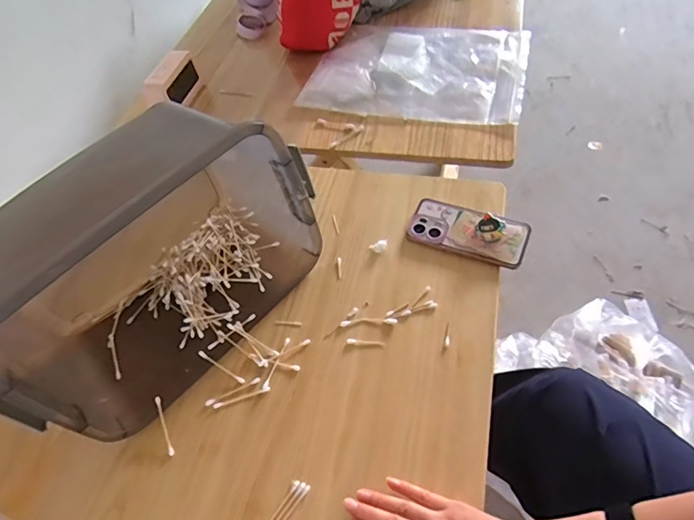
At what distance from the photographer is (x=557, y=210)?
4.298ft

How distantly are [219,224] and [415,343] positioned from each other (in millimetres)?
343

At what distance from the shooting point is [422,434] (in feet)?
1.707

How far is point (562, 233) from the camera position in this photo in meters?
1.267

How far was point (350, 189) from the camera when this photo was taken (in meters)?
0.744

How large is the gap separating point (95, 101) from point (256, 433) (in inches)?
31.79

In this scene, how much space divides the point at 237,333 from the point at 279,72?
0.610 meters

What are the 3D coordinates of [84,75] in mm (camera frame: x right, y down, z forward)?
(-542, -380, 944)

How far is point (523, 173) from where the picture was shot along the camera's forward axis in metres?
1.480

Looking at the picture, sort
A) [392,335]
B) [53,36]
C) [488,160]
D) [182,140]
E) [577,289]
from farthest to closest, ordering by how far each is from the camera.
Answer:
[577,289], [53,36], [488,160], [392,335], [182,140]

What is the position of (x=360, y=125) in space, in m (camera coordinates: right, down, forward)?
(0.024, -0.244, 0.828)

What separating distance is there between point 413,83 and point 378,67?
0.271ft

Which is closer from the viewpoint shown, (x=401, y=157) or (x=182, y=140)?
(x=182, y=140)

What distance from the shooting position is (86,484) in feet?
1.750

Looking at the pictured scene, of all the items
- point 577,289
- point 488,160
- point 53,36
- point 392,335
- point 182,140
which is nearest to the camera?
point 182,140

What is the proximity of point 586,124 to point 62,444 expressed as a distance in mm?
1659

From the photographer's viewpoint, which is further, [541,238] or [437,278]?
[541,238]

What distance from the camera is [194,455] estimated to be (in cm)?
54.1

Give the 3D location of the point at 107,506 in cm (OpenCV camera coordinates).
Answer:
(-27.5, 28.3, 52.3)

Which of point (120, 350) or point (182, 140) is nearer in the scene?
point (182, 140)

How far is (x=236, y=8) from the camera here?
116.1 centimetres

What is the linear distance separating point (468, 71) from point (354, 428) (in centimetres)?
70.2

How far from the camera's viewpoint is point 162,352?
1.986ft
